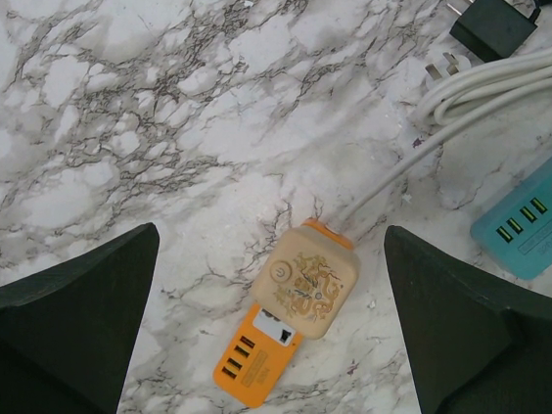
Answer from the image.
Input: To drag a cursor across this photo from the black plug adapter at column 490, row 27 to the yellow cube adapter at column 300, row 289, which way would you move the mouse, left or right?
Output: left
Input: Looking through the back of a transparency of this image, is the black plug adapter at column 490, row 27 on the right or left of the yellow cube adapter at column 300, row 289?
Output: left
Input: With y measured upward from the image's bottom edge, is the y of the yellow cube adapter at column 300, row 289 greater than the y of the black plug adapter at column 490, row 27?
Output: no
